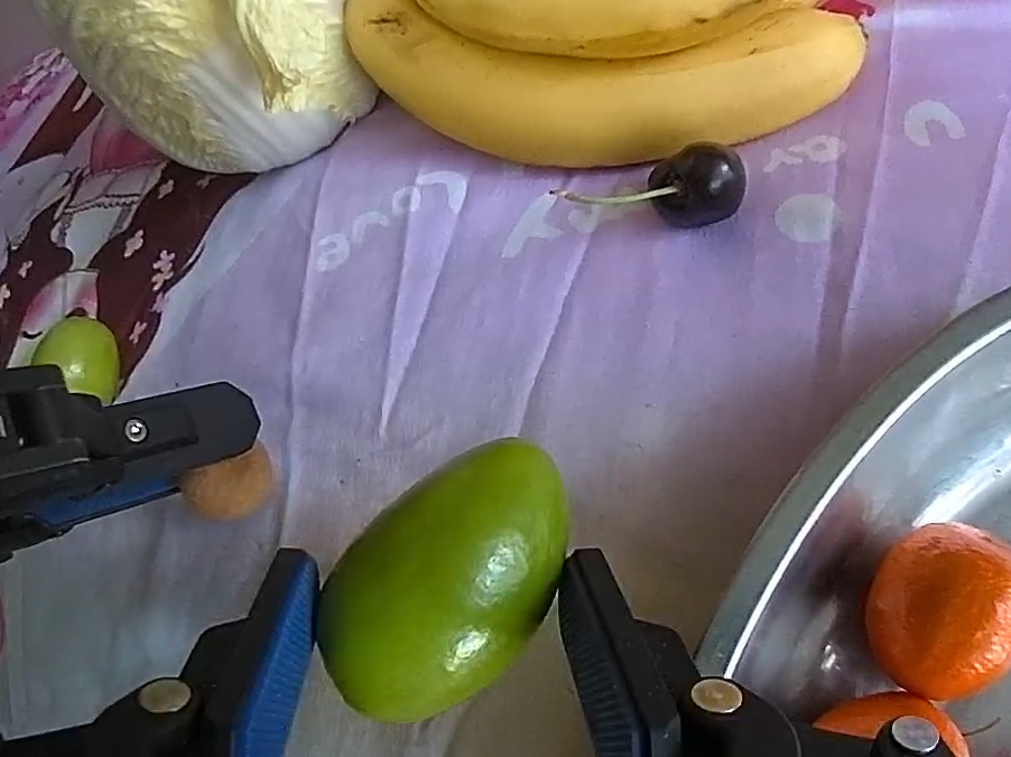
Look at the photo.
In terms of actual size, which is smaller: the large green fruit located at (x=439, y=592) or the dark cherry located at (x=707, y=178)?
Answer: dark cherry
Image-space vertical direction needed to move the dark cherry located at (x=707, y=178) onto the large green fruit located at (x=439, y=592): up or down?
Answer: down
Look at the large green fruit located at (x=439, y=592). Is the dark cherry located at (x=707, y=178) closer to the camera than that, or farther?
Answer: farther
